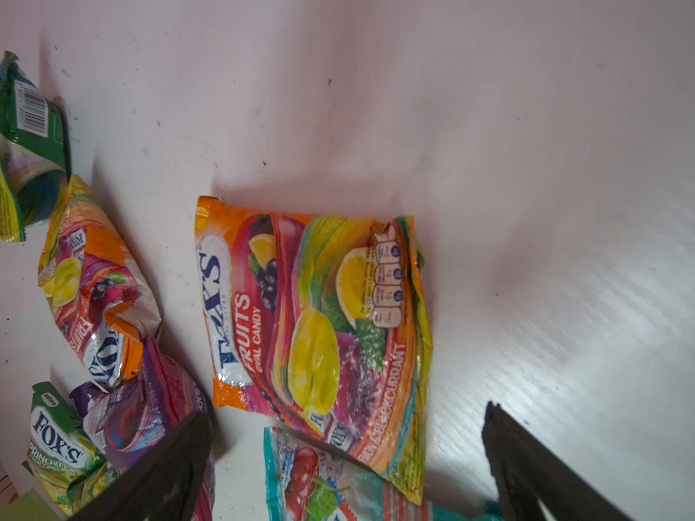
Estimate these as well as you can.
Which way should I push the green packet at <12, 181> to get it closer to the teal packet at <319, 487>: right or left, from the camera's view?
right

Suppose someone mistakenly exchanged the positions of the green packet at <12, 181> and the teal packet at <319, 487>. Would the teal packet at <319, 487> end up on the right or left of the green packet at <12, 181> from this camera's view?
left

